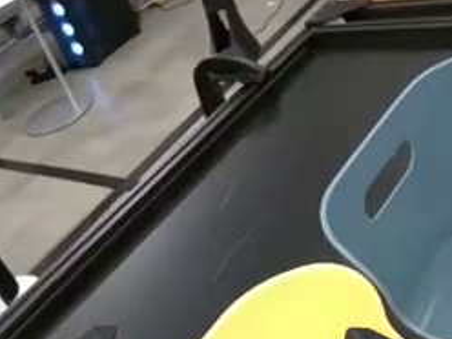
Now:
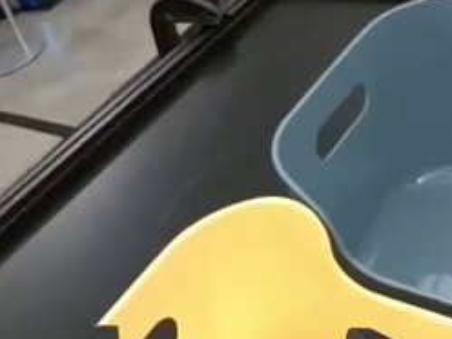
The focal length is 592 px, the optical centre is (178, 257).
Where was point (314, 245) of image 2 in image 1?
[367, 310]
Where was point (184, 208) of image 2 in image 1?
[236, 265]
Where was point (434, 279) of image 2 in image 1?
out of view
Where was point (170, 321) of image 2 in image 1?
out of view
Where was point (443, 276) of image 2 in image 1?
out of view
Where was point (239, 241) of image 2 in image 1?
[292, 308]
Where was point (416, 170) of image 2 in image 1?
out of view
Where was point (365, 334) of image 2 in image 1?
on the gripper
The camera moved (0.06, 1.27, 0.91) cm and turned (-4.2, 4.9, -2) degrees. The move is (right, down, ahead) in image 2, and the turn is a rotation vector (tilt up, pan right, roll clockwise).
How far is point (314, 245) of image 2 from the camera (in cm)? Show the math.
Same point in image 1: (367, 310)
Lens distortion: small
With the camera's turn undone = (367, 310) rotated by (4.2, -4.9, 2) degrees = (311, 271)
Disparity in y = 271 - 245 = 26 px
Pixels from centre = 271 - 257 = 14 px
Depth = (focal length · move down - pixels from centre · move ahead) / disparity = (592 · 1.27 - 14 · 0.91) / 26 = (751.84 - 12.74) / 26 = 739.1 / 26 = 28.4 cm
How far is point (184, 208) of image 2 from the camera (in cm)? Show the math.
Same point in image 1: (236, 265)
Lens distortion: small
With the camera's turn undone = (236, 265) rotated by (4.2, -4.9, 2) degrees = (186, 223)
Disparity in y = 223 - 208 = 15 px
Pixels from centre = 223 - 257 = -34 px
Depth = (focal length · move down - pixels from centre · move ahead) / disparity = (592 · 1.27 - (-34) · 0.91) / 15 = (751.84 - (-30.94)) / 15 = 782.78 / 15 = 52.2 cm
